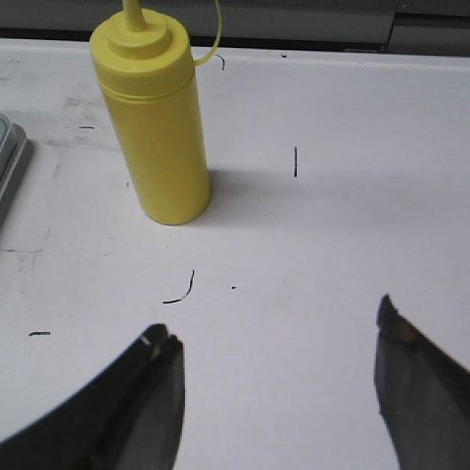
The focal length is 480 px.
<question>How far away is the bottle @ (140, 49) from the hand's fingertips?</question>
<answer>22.5 centimeters.</answer>
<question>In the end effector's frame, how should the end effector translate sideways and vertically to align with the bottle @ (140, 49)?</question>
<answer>7.8 centimeters to the left, then 6.7 centimeters up.</answer>
